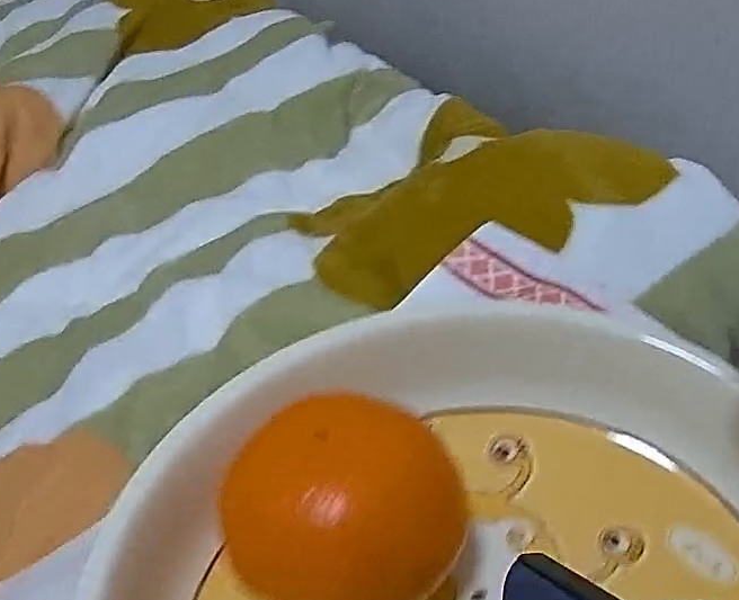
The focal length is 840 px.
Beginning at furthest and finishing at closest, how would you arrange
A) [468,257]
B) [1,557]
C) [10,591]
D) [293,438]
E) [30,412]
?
[30,412], [1,557], [468,257], [10,591], [293,438]

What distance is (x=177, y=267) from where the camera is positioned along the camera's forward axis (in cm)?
56.0

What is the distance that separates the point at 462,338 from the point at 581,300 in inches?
2.83

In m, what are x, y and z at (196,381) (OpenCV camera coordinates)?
(-0.093, 0.044, 0.447)

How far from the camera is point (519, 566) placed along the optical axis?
141mm

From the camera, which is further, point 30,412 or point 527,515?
point 30,412

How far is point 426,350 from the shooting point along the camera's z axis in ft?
0.78

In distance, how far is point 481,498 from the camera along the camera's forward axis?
22.6cm

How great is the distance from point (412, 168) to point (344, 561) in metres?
0.48

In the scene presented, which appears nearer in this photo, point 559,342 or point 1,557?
point 559,342

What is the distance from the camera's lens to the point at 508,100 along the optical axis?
901 mm

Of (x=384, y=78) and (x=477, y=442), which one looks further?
(x=384, y=78)

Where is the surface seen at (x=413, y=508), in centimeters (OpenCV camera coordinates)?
(1.0, 4.6, 18.2)

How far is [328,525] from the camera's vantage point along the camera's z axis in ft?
0.58

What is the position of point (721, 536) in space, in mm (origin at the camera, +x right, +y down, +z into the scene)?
(100, 62, 213)

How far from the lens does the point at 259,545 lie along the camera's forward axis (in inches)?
6.99

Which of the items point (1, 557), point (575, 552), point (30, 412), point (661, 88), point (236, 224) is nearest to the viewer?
point (575, 552)

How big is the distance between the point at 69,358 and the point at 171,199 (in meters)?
0.18

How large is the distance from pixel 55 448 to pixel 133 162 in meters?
0.33

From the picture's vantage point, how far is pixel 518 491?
0.23m

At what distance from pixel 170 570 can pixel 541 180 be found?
0.35m

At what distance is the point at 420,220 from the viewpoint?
0.49 m

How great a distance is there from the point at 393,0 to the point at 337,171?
0.40 metres
